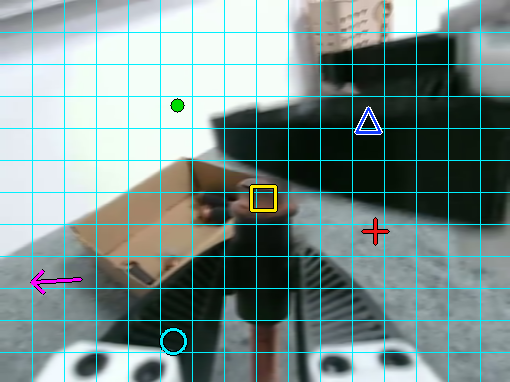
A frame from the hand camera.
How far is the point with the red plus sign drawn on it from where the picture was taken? 33.6 cm.
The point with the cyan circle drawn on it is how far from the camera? 8.2 cm.
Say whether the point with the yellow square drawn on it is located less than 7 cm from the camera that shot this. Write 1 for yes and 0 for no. 0
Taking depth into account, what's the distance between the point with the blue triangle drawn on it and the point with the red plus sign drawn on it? 29.4 cm.
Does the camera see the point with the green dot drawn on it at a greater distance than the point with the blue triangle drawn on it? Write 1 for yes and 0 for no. 1
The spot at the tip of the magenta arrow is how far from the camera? 38.1 cm.
